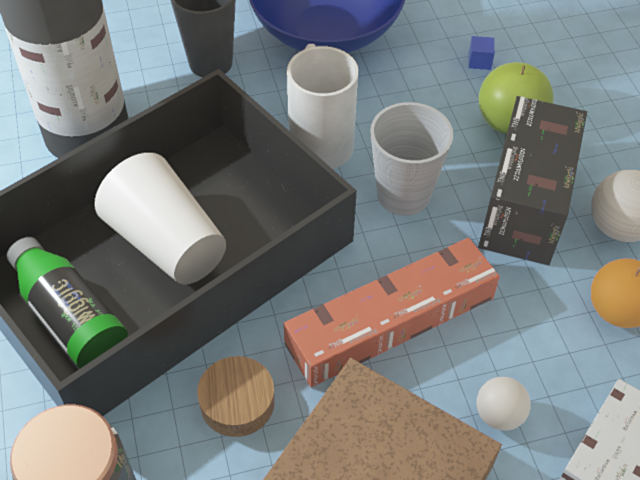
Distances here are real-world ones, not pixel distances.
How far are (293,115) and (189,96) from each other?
0.334ft

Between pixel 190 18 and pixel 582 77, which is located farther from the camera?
pixel 582 77

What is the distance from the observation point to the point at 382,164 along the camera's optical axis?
827mm

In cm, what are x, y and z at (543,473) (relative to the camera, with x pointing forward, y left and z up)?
(73.0, -17.7, -18.5)

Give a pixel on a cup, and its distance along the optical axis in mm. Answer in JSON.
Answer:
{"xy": [408, 142], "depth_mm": 879}

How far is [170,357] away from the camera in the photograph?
2.521 ft

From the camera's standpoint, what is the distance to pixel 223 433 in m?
0.744

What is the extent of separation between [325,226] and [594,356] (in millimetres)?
258

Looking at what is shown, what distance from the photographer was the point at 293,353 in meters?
0.779

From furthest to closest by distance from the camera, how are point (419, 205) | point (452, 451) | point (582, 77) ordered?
1. point (582, 77)
2. point (419, 205)
3. point (452, 451)

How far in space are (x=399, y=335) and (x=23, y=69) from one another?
0.413m

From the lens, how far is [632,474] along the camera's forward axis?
2.299 feet

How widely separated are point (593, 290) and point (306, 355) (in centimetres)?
25.7

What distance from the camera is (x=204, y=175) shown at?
35.66 inches

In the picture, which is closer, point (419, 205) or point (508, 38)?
point (419, 205)

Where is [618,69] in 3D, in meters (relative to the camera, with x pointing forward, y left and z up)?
(1.005, -0.326, 0.186)

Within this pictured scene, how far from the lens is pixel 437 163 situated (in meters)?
0.818

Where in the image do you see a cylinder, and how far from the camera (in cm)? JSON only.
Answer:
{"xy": [236, 396], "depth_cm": 74.2}

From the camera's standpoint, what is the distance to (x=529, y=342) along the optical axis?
2.626ft
